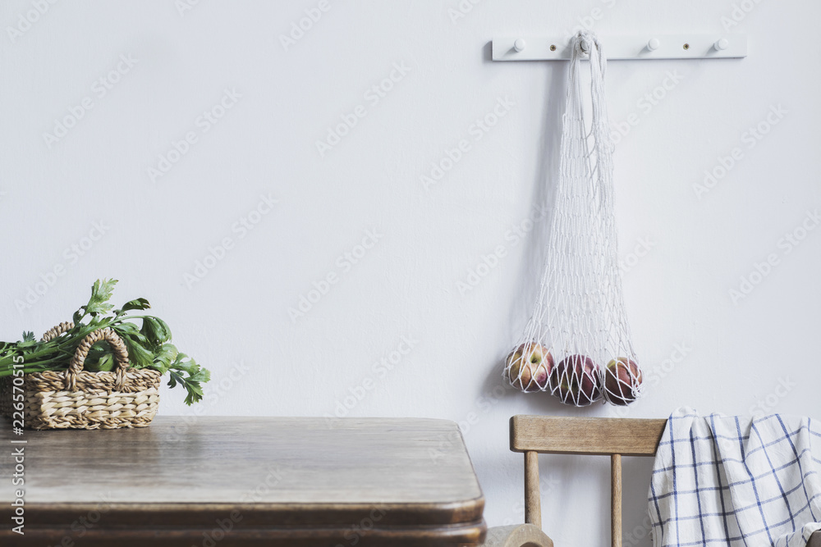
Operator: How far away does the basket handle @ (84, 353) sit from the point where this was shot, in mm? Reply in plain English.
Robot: The basket handle @ (84, 353) lies at roughly 1142 mm from the camera.
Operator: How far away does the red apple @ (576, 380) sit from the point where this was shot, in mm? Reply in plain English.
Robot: The red apple @ (576, 380) lies at roughly 1336 mm from the camera.
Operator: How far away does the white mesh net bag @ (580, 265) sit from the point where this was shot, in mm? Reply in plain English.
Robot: The white mesh net bag @ (580, 265) lies at roughly 1373 mm from the camera.
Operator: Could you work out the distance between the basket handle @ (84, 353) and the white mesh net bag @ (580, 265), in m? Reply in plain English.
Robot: The segment joining the basket handle @ (84, 353) and the white mesh net bag @ (580, 265) has a length of 0.694 m.
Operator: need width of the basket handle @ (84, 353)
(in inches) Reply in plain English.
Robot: From the image, the width of the basket handle @ (84, 353) is estimated at 3.2 in.
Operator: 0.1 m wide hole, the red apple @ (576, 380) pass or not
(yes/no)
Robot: yes
